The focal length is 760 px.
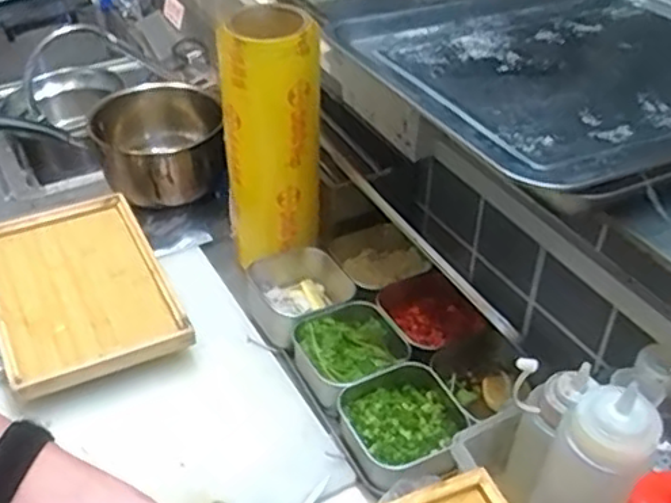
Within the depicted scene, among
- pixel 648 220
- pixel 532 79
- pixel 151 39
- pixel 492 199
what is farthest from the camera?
pixel 151 39

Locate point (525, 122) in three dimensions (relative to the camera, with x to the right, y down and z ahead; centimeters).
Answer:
(15.4, -10.4, 63.7)

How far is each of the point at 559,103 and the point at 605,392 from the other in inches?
10.72

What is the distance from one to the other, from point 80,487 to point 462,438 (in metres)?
0.361

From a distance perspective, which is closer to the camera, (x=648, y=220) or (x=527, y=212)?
(x=648, y=220)

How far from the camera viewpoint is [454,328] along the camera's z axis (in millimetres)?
860

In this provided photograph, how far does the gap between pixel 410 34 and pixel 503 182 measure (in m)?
0.174

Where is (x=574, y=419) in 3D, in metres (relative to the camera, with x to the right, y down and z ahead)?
(0.164, 0.116, 0.525)

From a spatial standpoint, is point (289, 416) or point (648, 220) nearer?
point (648, 220)

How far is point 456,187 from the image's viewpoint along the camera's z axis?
87.4cm

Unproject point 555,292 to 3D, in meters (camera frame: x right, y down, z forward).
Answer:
(0.220, 0.042, 0.773)

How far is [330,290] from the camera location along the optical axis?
35.83 inches

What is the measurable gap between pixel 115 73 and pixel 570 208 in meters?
0.912

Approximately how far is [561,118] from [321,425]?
36.8cm

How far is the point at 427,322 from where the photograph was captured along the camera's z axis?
86.1cm

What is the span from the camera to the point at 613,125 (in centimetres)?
62.9

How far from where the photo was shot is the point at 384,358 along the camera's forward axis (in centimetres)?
79.3

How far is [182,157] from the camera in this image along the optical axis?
100.3 cm

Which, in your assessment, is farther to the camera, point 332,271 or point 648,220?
point 332,271

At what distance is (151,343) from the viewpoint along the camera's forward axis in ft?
2.594

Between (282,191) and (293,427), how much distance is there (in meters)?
0.262

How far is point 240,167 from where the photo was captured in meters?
0.848

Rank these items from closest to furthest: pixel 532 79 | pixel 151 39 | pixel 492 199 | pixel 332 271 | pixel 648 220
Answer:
pixel 648 220
pixel 532 79
pixel 492 199
pixel 332 271
pixel 151 39
